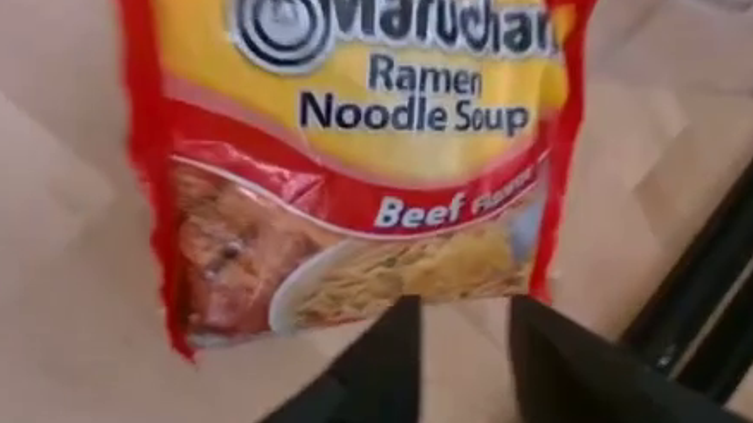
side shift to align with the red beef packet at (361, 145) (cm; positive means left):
+2.5
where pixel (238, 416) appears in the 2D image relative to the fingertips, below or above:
below
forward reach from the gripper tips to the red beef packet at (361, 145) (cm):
5.0
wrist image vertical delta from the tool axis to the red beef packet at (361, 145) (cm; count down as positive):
-2.5
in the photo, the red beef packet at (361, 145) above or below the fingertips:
above
